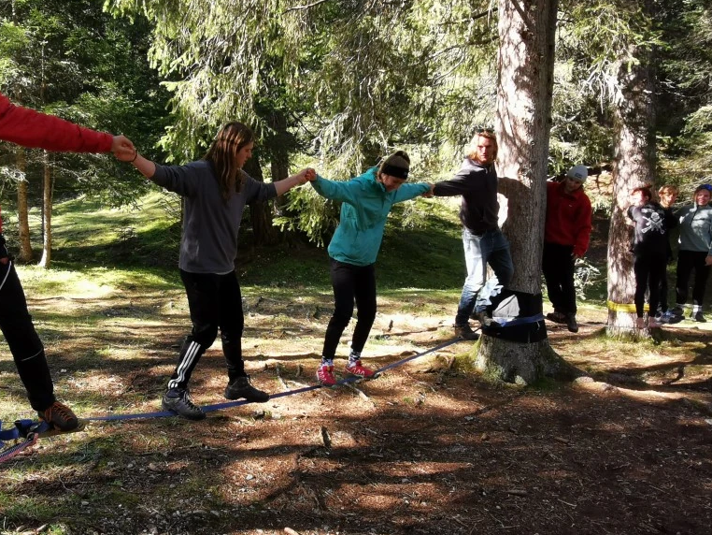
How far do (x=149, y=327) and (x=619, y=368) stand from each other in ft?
21.8

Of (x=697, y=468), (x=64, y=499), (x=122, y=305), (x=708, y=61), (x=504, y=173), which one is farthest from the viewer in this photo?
(x=708, y=61)

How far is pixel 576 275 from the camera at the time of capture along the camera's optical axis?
40.8 ft

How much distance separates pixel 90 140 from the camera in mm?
3266

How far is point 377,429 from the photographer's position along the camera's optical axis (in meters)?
5.74

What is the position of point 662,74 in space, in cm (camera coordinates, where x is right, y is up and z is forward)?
(722, 464, 1677)

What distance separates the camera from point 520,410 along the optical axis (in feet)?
21.0

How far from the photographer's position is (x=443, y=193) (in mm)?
6327

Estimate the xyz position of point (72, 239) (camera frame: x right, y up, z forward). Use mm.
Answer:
(-8019, 785, 17250)

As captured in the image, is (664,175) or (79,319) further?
(664,175)

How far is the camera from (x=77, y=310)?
34.7 feet

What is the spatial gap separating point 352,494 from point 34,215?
1894 cm

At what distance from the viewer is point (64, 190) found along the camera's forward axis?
1453cm

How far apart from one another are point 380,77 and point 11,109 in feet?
18.1

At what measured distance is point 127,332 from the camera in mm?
9116

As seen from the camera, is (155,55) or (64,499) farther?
(155,55)

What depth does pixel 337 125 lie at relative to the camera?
879 cm

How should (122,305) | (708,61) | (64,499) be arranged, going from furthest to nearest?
(708,61), (122,305), (64,499)

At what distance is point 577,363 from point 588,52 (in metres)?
3.96

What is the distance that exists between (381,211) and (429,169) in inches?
276

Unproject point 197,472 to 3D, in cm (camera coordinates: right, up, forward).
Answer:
(-115, -149, 454)

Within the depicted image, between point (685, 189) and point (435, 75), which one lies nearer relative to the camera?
point (435, 75)

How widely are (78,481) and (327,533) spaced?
69.1 inches
